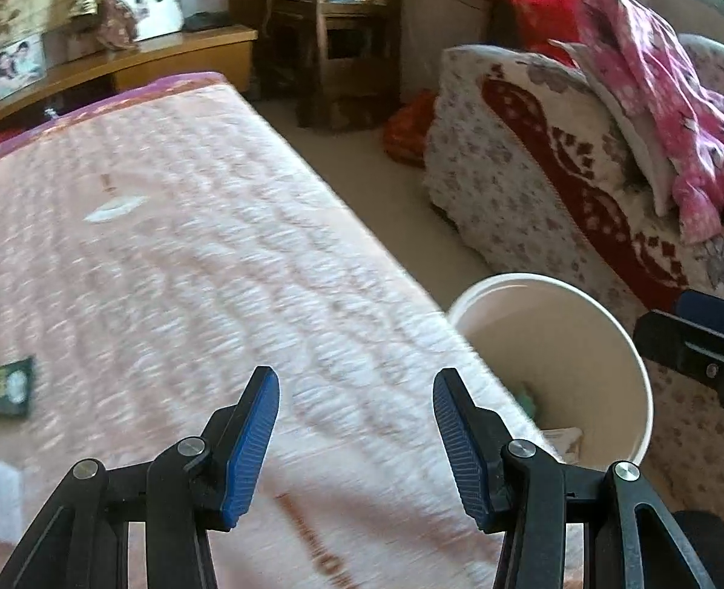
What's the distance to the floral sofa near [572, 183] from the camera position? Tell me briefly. The distance between the lens and the floral sofa near [572, 183] is 22.7 inches.
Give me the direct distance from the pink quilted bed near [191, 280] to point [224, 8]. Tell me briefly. Going straight from the pink quilted bed near [191, 280] to point [224, 8] covers 62.9 inches.
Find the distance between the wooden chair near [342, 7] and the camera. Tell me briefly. The camera sees the wooden chair near [342, 7] at a depth of 41.7 inches.
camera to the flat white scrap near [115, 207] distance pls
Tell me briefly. The range from the camera to the flat white scrap near [115, 207] is 11.6 inches.
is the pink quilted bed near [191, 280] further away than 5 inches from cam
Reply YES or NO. YES
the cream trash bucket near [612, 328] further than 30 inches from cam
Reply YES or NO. NO
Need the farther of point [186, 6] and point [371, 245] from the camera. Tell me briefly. Looking at point [186, 6] and point [371, 245], the one further back is point [186, 6].
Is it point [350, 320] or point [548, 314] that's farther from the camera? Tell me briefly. For point [350, 320] versus point [548, 314], the deeper object is point [548, 314].
